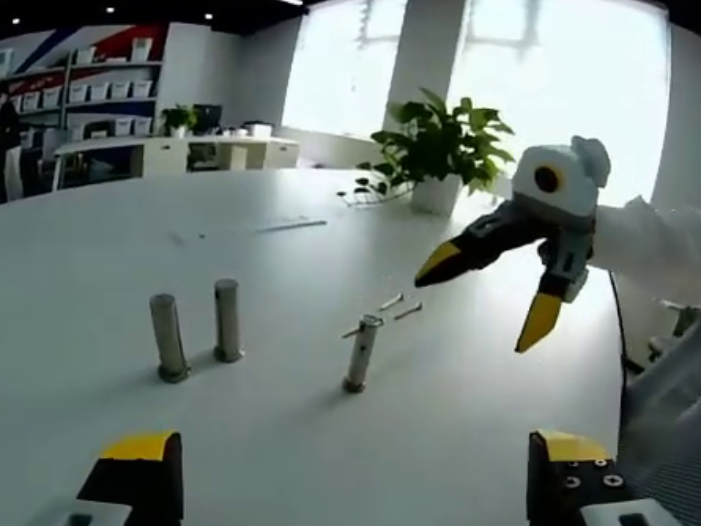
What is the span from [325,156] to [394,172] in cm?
305.9

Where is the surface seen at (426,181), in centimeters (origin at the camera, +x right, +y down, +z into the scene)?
(21.0, -22.8, 90.0)

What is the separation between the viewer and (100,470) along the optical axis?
6.2 centimetres

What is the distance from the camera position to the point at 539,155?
0.233 meters

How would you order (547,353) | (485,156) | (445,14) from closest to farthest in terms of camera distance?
1. (547,353)
2. (485,156)
3. (445,14)

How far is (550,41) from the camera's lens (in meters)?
1.822

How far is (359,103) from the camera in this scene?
328.8 centimetres

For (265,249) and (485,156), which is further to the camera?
(485,156)

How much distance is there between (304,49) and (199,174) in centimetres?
373.6

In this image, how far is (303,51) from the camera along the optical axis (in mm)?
3743

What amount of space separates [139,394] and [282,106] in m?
4.580

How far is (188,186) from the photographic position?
0.780 metres

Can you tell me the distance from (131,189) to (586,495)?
93.4 cm

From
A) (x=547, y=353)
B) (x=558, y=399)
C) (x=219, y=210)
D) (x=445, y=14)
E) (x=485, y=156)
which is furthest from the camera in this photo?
(x=445, y=14)

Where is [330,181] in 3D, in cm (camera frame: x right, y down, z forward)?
(-6.9, -27.7, 111.5)

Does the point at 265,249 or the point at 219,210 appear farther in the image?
the point at 219,210

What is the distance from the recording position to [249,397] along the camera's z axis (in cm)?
21.9

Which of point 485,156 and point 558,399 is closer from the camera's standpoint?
point 558,399

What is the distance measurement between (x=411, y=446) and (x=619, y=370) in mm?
342

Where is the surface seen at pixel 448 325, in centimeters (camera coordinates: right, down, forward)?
(11.1, 6.9, 36.4)

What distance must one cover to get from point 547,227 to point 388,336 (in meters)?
0.186

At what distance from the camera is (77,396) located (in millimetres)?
170

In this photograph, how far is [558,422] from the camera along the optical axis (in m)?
0.234
